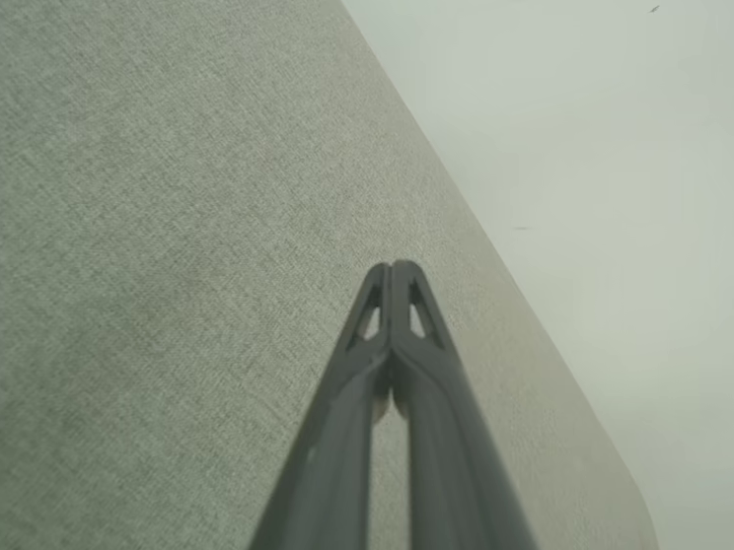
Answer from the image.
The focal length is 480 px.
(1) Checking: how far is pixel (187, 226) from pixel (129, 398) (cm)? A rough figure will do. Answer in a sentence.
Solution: Measured in 3D, the distance from pixel (187, 226) to pixel (129, 398) is 7 centimeters.
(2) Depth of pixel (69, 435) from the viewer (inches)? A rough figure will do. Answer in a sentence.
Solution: In camera coordinates, pixel (69, 435) has a depth of 5 inches.
